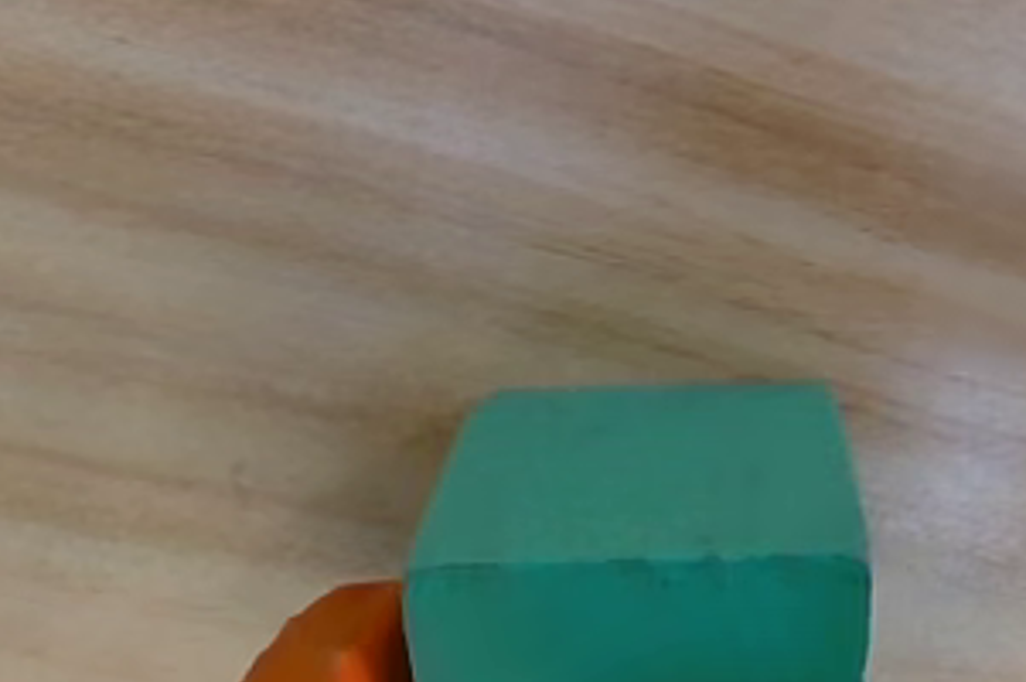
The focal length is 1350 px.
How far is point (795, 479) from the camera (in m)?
0.124
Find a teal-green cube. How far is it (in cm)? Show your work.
Location: (642, 642)
Edge pixels: (407, 653), (867, 653)
Span in the image = 867 − 407 = 460 px
True span ≈ 4.0 cm
Distance = focal length × true span ÷ span in the image = 1350 × 4.0 ÷ 460 = 11.7 cm
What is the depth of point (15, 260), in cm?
14.2
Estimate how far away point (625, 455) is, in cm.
13.0
